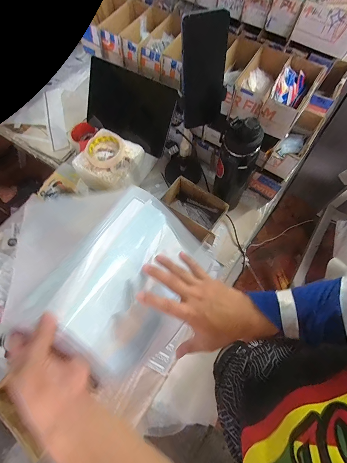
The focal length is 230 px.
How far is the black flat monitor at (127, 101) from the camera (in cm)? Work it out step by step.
Edge pixels: (88, 91), (170, 125)
Real span ≈ 23.5 cm
Span in the image = sqrt((170 - 88)^2 + (125 - 91)^2) = 89 px
Distance from the camera = focal length * real span / span in the image = 230 * 23.5 / 89 = 60.7 cm
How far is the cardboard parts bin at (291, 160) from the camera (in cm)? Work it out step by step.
Edge pixels: (315, 113), (271, 174)
Real span ≈ 18.6 cm
Span in the image = sqrt((315 - 271)^2 + (174 - 113)^2) = 75 px
Distance from the camera = focal length * real span / span in the image = 230 * 18.6 / 75 = 57.0 cm
